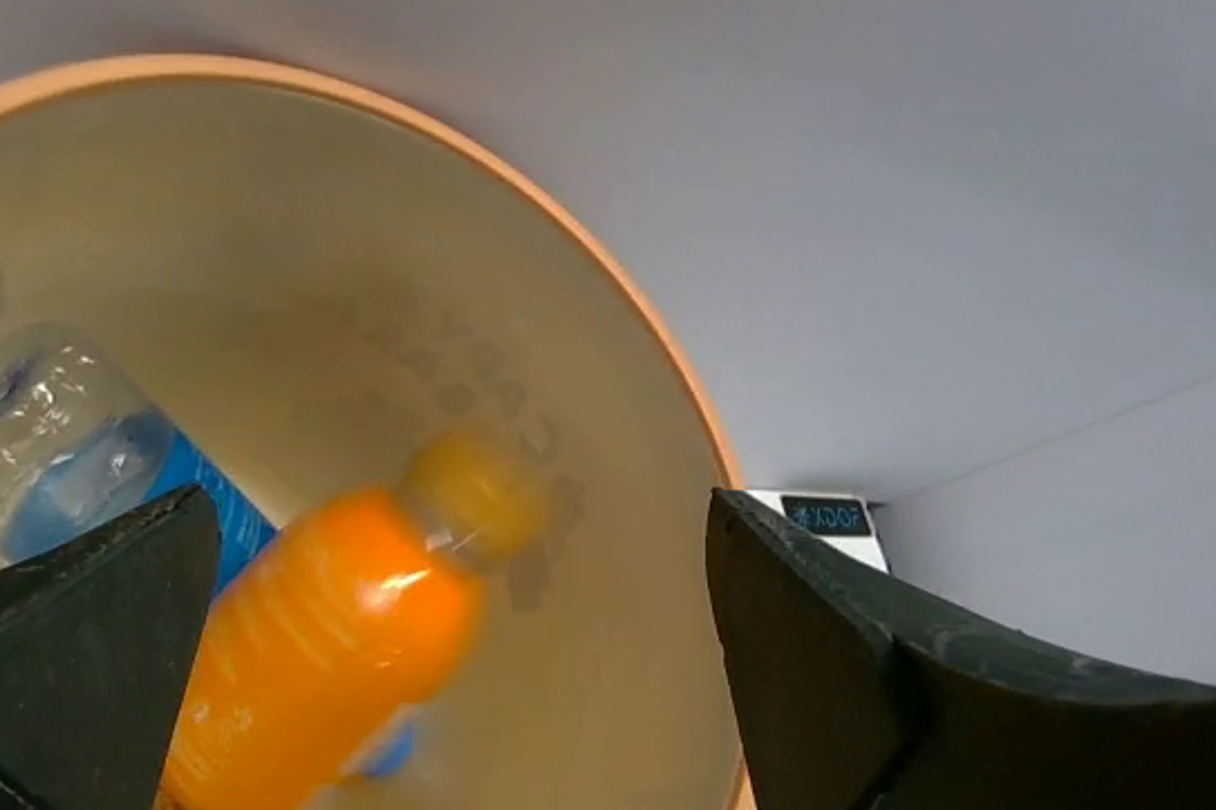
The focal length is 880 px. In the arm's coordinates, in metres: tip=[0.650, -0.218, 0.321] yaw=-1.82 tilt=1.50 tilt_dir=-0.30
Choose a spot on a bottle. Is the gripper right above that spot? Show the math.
Bottle: pixel (354, 618)
Spot straight below the gripper: (254, 658)
Gap right in the image ≈ 0.018 m
Gap up in the image ≈ 0.010 m
Image right, in the arm's axes = (cos(yaw), sin(yaw)) = (cos(-1.82), sin(-1.82)) = (-0.247, -0.969)
Image up, in the arm's axes = (-sin(yaw), cos(yaw)) = (0.969, -0.247)
Move = gap right × image right + gap up × image up = 0.018 × (-0.247, -0.969) + 0.010 × (0.969, -0.247) = (0.005, -0.020) m
Goal = tip + move = (0.650, -0.218) + (0.005, -0.020) = (0.655, -0.238) m
Distance to move = √(0.005² + (-0.020)²) = 0.021 m
Lined up (within 0.02 m)? 0.021 ≥ 0.02, so no
